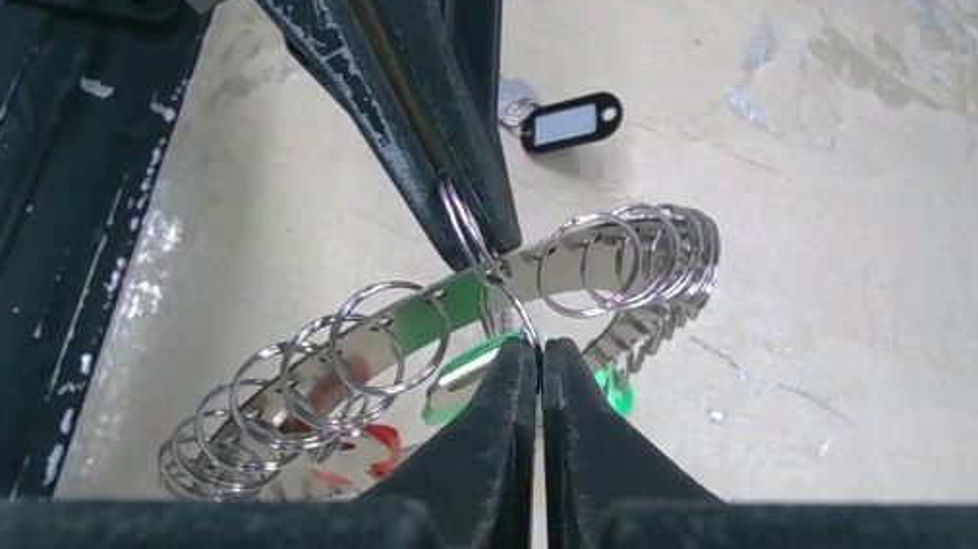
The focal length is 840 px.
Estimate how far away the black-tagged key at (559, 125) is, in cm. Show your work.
Real span: about 4.6 cm
Opposite edges: (521, 134), (621, 112)
Span in the image = sqrt((621 - 521)^2 + (134 - 112)^2) = 102 px
Distance = focal length * real span / span in the image = 840 * 4.6 / 102 = 37.9 cm
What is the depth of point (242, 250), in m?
0.325
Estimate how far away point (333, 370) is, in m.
0.154
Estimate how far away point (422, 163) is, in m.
0.144
